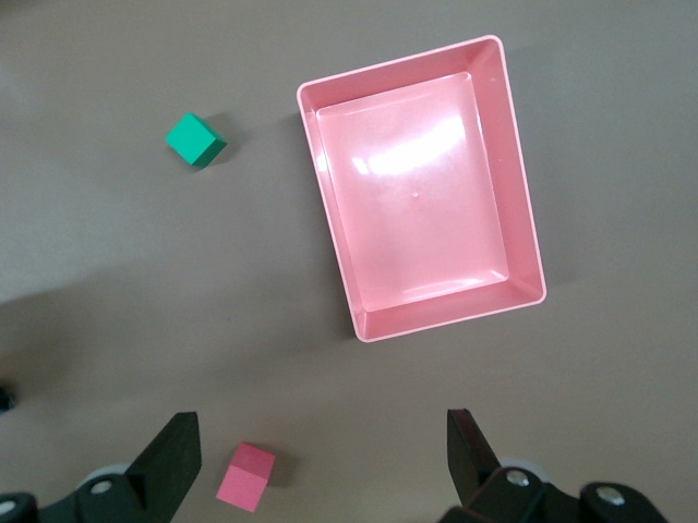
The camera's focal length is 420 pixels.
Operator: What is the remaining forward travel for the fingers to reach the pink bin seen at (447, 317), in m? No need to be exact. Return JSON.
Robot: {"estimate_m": 0.38}
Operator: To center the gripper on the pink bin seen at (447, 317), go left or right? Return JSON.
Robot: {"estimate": "right"}
